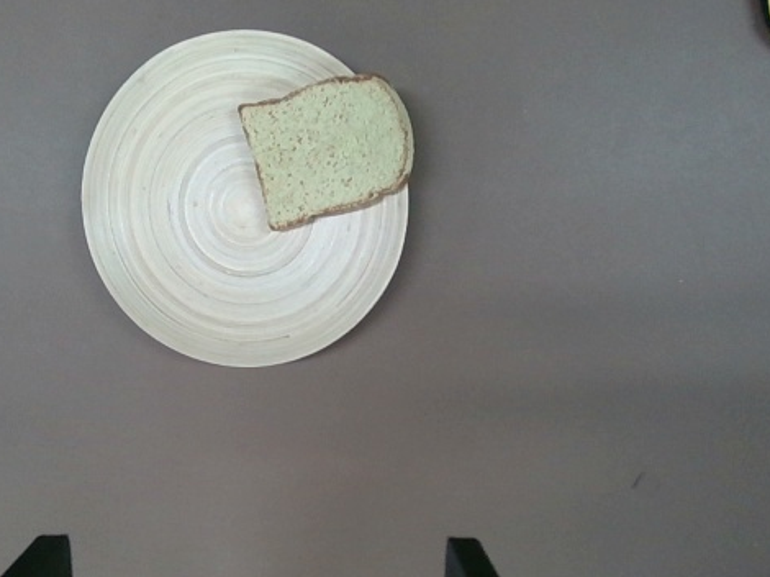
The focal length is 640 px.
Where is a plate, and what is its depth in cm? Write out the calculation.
Position in the image: (230, 290)
Edges: (166, 49), (310, 353)
Size in the image = √((310 − 166)² + (353 − 49)²) = 336 px
Physical size ≈ 30.5 cm
Distance = focal length × physical size ÷ size in the image = 640 × 30.5 ÷ 336 = 58.1 cm
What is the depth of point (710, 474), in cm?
63.1
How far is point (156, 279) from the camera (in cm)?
61.6
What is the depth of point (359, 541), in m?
0.671
